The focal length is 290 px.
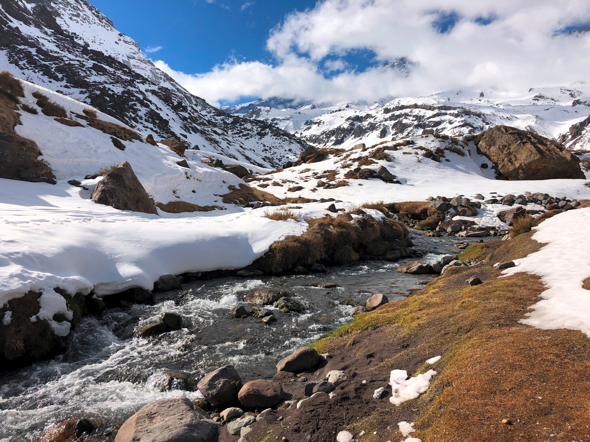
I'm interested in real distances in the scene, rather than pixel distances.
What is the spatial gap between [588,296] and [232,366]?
23.4ft

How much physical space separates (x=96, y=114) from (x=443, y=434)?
33485mm

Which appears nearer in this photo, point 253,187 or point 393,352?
point 393,352

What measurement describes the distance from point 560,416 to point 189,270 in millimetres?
12383

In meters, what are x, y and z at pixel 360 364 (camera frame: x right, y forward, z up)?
(1.25, 5.60, -2.73)

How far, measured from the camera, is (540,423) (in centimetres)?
281

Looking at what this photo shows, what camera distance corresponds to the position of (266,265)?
14.4 metres

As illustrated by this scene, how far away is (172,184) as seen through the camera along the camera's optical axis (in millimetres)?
23984

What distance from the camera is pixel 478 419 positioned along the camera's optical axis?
311cm

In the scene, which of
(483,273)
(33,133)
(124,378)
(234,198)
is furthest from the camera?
(234,198)

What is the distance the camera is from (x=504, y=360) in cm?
392

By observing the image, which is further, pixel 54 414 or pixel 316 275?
pixel 316 275

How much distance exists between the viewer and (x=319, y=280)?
13758 mm

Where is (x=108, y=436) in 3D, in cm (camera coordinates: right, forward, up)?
(-318, 503, -368)

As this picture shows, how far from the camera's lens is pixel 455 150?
159 ft

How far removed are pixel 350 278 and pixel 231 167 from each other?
40113 millimetres

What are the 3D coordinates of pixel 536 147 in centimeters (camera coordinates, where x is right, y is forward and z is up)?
(3441, 4191, 1052)

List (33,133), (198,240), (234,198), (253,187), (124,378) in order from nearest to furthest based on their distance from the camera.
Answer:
(124,378) < (198,240) < (33,133) < (234,198) < (253,187)

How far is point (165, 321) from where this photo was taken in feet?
28.7

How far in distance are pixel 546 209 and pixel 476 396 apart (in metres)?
31.0

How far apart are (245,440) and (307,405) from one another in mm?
1034

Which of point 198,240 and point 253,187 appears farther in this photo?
point 253,187

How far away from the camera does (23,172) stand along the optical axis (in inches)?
634
